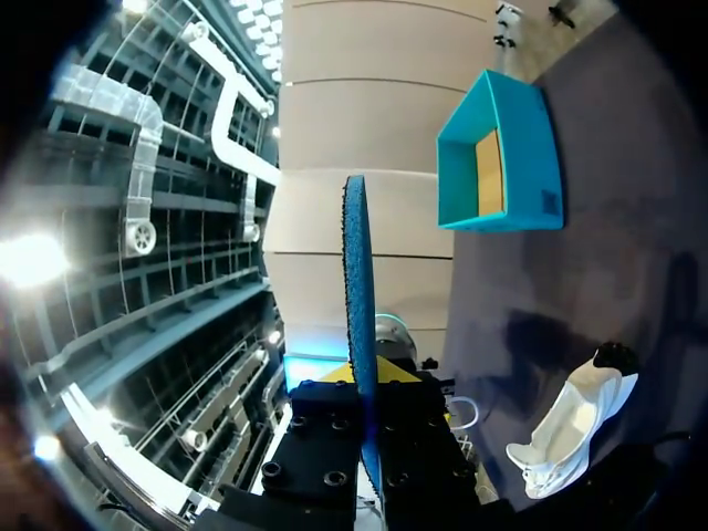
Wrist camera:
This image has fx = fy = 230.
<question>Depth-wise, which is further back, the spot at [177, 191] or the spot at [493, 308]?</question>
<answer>Given the spot at [177, 191] and the spot at [493, 308], the farther one from the lens is the spot at [177, 191].</answer>
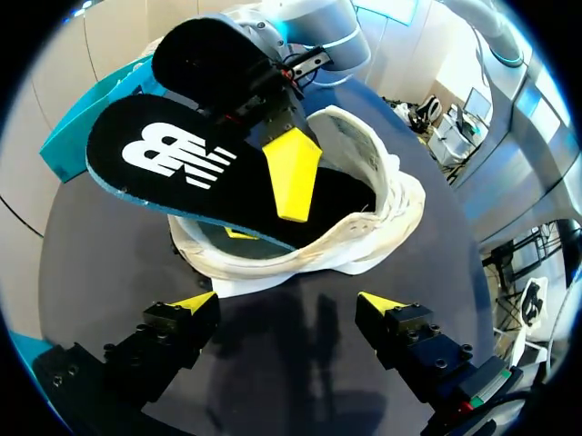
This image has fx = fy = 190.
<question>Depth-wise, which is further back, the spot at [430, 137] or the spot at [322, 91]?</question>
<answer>Given the spot at [430, 137] and the spot at [322, 91], the farther one from the lens is the spot at [430, 137].</answer>
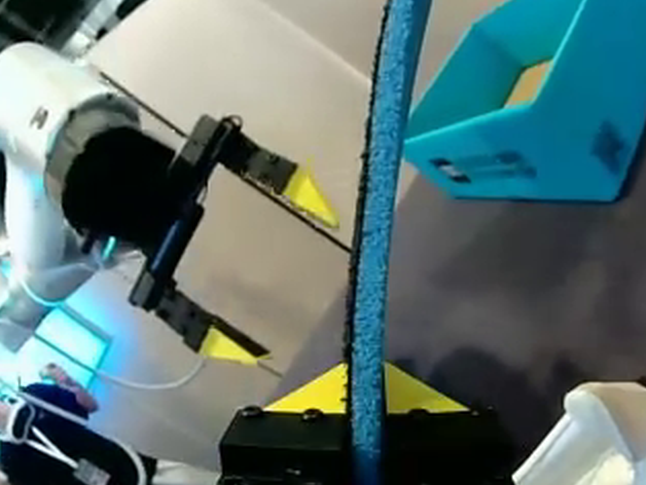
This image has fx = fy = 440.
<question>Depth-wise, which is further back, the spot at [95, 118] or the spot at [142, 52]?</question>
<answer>Given the spot at [95, 118] and the spot at [142, 52], the farther one from the lens is the spot at [142, 52].</answer>
